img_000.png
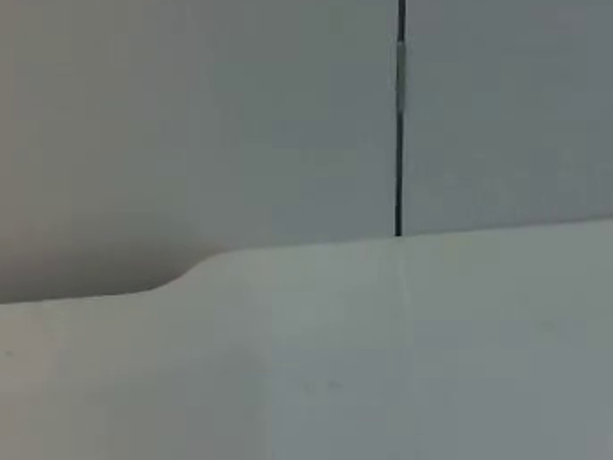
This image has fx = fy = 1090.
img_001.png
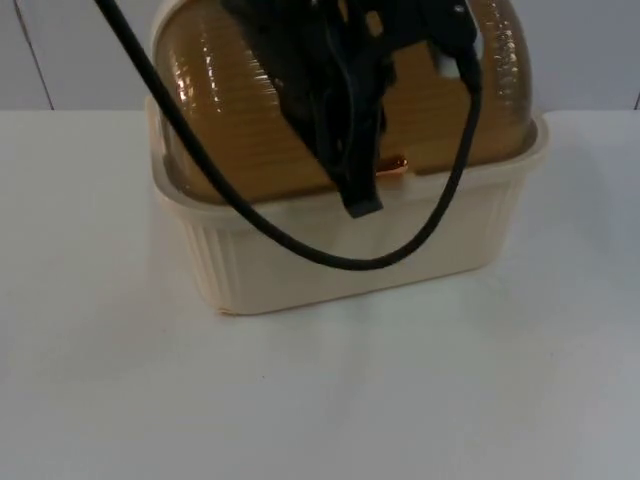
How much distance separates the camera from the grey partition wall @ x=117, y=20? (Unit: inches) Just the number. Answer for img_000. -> 22.0
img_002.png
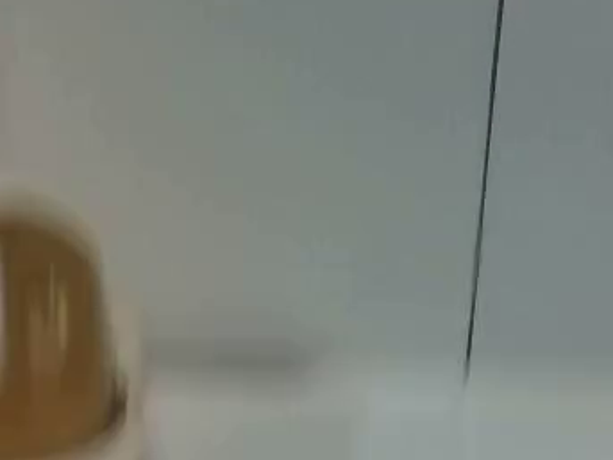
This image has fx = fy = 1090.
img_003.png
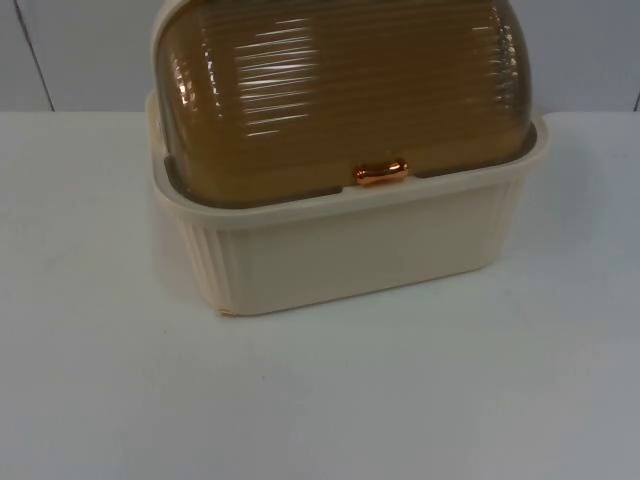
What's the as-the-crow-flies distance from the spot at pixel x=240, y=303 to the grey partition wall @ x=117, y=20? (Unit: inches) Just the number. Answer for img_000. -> 7.2
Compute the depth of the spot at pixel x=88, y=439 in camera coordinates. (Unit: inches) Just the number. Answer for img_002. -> 24.0
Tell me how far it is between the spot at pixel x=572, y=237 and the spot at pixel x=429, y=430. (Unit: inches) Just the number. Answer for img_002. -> 7.5
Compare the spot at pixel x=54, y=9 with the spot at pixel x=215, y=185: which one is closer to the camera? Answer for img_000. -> spot at pixel x=54, y=9
